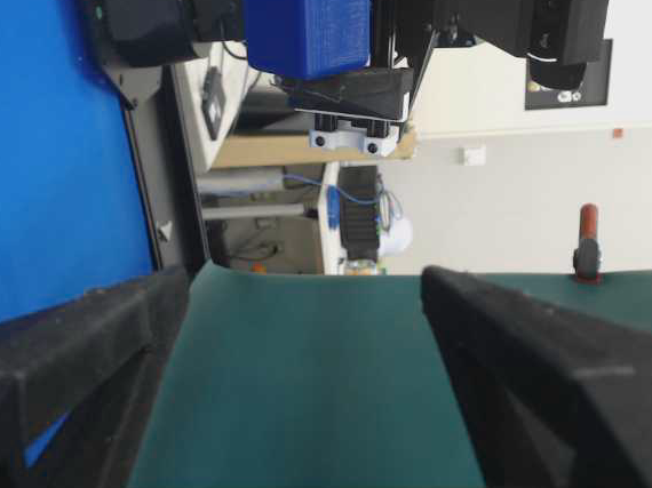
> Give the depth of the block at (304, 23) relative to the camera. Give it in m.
0.28 meters
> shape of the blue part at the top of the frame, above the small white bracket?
boxy, rectangular
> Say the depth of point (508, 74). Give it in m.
3.15 meters
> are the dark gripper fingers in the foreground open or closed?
open
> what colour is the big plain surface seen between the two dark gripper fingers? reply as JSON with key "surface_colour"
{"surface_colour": "dark green"}
